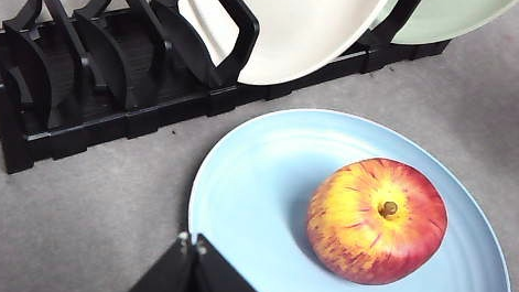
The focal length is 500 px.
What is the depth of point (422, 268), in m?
0.325
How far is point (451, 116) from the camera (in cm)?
42.6
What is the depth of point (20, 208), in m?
0.309
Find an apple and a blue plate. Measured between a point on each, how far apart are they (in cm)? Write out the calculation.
Apple: at (376, 215), depth ≈ 27.6 cm
Blue plate: at (256, 182), depth ≈ 34.5 cm
Gap in the image plane ≈ 5.9 cm
Depth gap = 34.5 - 27.6 = 6.9 cm
Total distance = √(gap in the image plane² + depth gap²) = √(5.9² + 6.9²) = 9.1 cm
